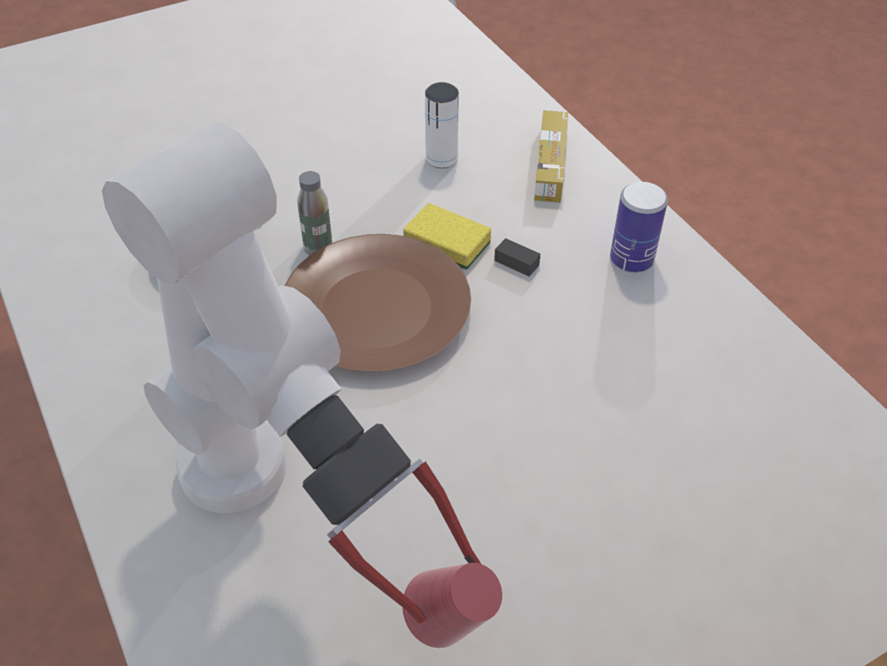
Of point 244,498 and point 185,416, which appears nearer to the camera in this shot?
point 185,416

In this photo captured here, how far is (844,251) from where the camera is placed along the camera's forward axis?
2.580 m

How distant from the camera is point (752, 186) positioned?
108.65 inches

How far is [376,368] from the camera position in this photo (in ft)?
4.163

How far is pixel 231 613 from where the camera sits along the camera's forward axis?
1064 mm

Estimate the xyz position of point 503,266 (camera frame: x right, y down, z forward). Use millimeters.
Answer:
(89, -98, 1429)

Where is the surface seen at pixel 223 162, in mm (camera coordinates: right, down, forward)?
(-180, -139, 793)

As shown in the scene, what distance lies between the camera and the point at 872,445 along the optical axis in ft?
3.988

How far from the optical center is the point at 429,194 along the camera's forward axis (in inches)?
60.55

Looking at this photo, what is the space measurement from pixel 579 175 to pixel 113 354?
2.525 ft

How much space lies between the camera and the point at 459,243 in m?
1.420

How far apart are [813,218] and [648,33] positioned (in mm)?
1002

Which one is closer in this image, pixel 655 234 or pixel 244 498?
pixel 244 498

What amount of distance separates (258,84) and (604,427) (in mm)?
931

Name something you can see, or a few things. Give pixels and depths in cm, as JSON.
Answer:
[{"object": "cup", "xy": [452, 603], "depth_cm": 88.2}, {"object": "box", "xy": [551, 157], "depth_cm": 153.7}]

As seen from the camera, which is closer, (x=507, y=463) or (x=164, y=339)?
(x=507, y=463)

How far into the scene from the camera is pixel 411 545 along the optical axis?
1120mm

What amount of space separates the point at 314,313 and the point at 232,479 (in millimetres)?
309
